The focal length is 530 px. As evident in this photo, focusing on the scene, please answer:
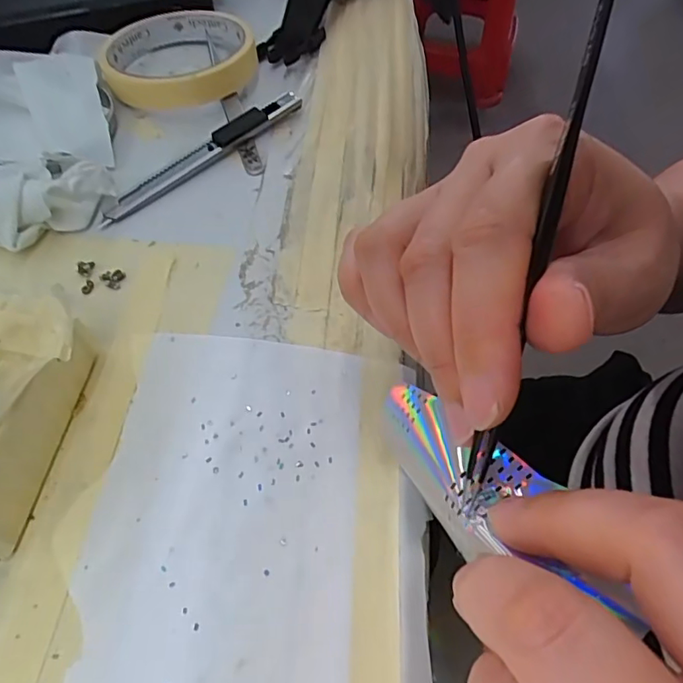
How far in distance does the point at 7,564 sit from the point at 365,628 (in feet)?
0.37

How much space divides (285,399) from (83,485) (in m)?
0.07

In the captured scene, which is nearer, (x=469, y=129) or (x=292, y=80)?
(x=292, y=80)

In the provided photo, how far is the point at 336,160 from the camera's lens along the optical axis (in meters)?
0.28

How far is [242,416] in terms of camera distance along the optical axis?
19.8 centimetres

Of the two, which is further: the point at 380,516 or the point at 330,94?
the point at 330,94

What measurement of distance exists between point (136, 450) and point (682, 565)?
6.49 inches

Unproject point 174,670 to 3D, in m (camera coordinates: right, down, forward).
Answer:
(-0.048, 0.095, 0.152)

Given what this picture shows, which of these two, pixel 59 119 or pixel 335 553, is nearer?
pixel 335 553

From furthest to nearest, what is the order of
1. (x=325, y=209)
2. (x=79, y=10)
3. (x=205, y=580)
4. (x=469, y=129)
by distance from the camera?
(x=469, y=129) > (x=79, y=10) > (x=325, y=209) > (x=205, y=580)

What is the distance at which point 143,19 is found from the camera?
333 mm

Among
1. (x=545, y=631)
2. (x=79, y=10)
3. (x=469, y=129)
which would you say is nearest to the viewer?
(x=545, y=631)

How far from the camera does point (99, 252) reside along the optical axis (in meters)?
0.24

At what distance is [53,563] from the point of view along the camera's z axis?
16.7cm

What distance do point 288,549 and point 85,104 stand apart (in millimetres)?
262

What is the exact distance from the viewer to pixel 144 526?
174 mm

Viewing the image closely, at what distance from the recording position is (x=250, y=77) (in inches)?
12.47

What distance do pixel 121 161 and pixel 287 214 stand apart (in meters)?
0.10

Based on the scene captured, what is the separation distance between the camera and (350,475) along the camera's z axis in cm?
18.5

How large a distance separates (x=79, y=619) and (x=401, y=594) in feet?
0.32

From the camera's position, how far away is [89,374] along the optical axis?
0.20 metres

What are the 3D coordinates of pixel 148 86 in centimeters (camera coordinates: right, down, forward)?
(-10.3, -13.7, 28.8)

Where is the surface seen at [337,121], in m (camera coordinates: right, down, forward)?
(-0.002, -0.121, 0.293)
